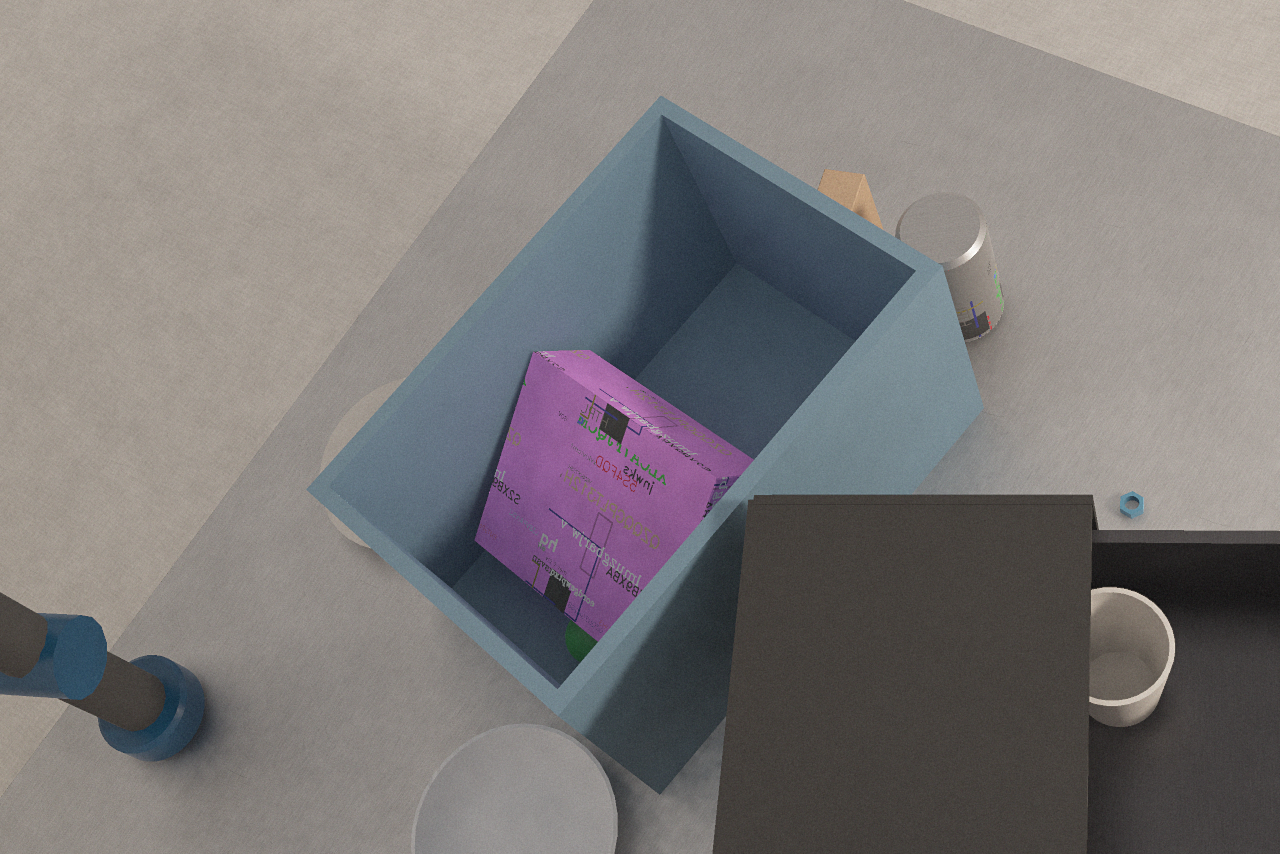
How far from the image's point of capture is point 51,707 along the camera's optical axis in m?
2.261

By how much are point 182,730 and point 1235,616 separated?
31.87 inches

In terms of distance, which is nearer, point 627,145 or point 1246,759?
point 1246,759

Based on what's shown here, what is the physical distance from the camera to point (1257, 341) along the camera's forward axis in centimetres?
124.5

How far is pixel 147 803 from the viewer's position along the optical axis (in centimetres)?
136.5

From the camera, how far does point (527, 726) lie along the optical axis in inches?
49.41

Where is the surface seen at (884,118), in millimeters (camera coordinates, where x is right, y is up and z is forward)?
(206, 260, 1425)

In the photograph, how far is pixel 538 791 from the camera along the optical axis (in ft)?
4.148

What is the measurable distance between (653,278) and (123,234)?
149.5 centimetres

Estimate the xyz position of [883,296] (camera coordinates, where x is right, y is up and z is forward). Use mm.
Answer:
(172, 92, 1197)

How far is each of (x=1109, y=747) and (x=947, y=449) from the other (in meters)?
0.308

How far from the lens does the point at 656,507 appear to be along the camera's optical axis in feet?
3.879

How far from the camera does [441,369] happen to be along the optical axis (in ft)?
3.917

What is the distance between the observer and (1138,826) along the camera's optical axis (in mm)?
1012

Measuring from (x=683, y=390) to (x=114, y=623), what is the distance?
3.993 feet

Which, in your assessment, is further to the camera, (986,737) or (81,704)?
(81,704)

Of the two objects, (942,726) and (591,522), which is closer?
(942,726)

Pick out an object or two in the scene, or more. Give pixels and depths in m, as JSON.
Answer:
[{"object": "cup", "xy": [1127, 656], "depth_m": 1.052}, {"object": "nut", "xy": [1129, 498], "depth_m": 1.220}]
